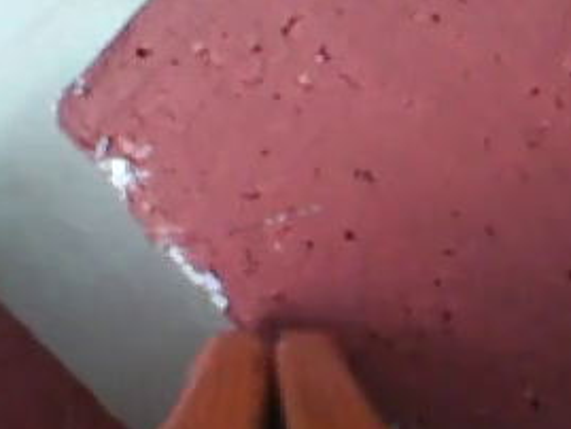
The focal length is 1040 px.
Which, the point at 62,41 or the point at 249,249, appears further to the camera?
the point at 62,41

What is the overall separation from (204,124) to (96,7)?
7.4 centimetres

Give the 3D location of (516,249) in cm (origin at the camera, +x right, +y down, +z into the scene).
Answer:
(2.6, 0.4, 11.9)

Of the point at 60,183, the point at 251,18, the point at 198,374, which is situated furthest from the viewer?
the point at 60,183

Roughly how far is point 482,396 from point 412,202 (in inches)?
0.89

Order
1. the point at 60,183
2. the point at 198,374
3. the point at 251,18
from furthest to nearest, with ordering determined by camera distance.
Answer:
the point at 60,183 > the point at 251,18 > the point at 198,374

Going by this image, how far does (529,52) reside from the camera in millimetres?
121

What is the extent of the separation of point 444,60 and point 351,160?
1.6 cm

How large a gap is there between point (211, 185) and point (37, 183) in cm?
7.3

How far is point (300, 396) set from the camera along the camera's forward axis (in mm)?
100

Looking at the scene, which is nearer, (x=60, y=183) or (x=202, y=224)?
(x=202, y=224)

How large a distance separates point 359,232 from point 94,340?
7.7cm

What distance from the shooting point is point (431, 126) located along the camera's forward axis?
122mm

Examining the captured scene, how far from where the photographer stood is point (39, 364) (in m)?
0.172

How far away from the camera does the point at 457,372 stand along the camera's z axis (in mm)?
119

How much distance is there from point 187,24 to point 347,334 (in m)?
0.043

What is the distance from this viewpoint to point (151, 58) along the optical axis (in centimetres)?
12.9

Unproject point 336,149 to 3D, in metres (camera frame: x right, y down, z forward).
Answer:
(0.006, -0.008, 0.124)

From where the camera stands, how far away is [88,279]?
0.608ft

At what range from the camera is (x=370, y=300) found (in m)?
0.121

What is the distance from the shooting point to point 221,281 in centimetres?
12.5

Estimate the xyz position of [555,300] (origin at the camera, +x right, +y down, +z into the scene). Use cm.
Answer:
(3.0, 0.9, 11.8)

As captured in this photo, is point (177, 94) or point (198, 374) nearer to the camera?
point (198, 374)
